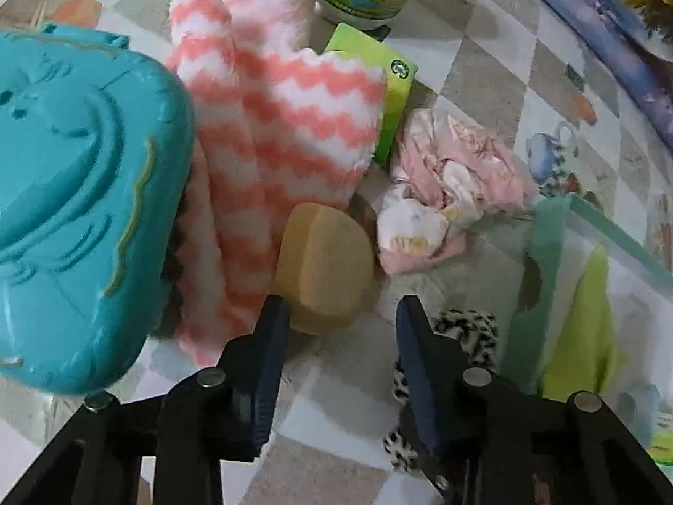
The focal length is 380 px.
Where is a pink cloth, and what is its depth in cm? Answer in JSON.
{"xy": [455, 171], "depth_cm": 17.4}
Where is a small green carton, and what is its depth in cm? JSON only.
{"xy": [348, 43], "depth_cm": 17.2}
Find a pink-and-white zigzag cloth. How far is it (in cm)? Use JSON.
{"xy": [286, 121], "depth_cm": 15.0}
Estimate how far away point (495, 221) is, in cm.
20.7
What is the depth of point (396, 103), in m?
0.176
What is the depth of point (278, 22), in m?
0.154
